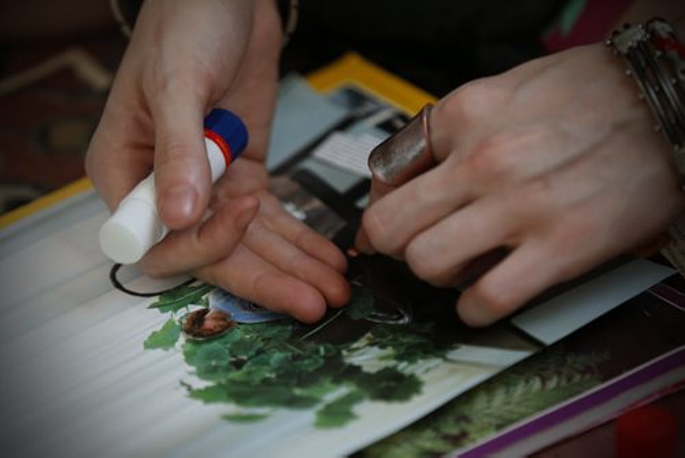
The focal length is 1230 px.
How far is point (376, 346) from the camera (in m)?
0.508
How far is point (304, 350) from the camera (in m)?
0.509
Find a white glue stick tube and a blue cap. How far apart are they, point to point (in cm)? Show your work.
White glue stick tube: at (143, 198), depth ≈ 51.5 cm
Blue cap: at (228, 129), depth ≈ 55.4 cm
Offset in the image plane ≈ 4.5 cm
Depth offset = 55.4 - 51.5 = 3.9 cm
Distance = sqrt(offset in the image plane^2 + depth offset^2) = sqrt(4.5^2 + 3.9^2) = 6.0 cm
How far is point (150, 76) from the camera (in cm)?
55.7
